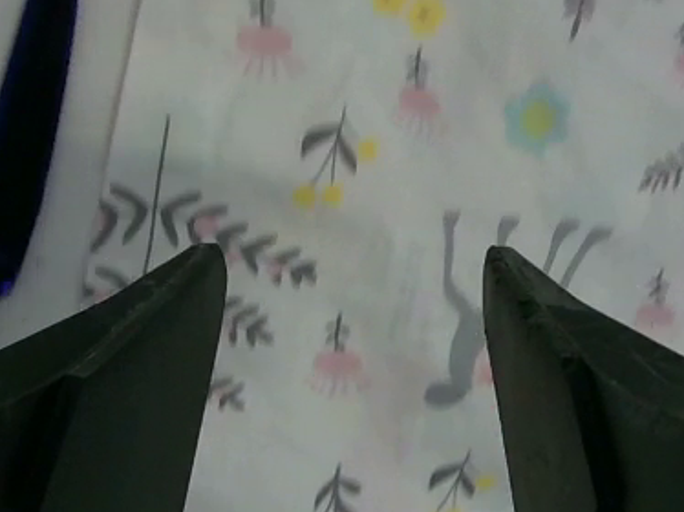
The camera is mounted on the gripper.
The dark blue knife located at [21, 136] sits 13 cm from the gripper's fingertips.
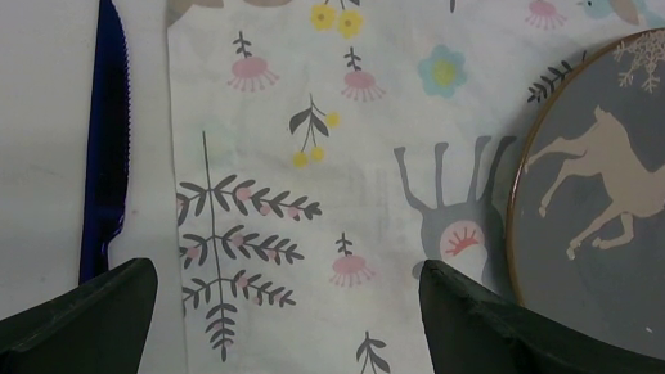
The blue knife located at [108, 144] sits 14 cm from the gripper's fingertips.
